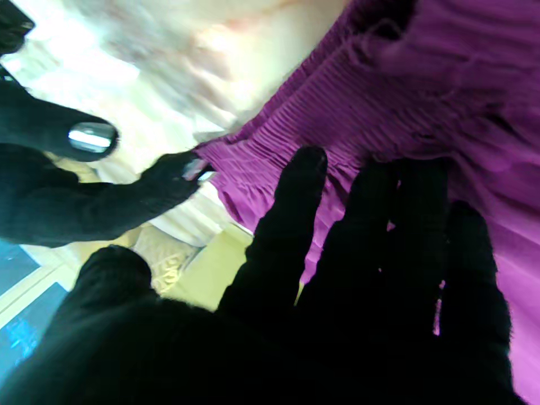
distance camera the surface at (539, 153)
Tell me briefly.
Close to 0.091 meters.
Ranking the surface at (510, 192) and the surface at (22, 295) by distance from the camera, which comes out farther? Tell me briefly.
Farther: the surface at (22, 295)
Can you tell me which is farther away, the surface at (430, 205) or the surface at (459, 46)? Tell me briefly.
Farther: the surface at (430, 205)
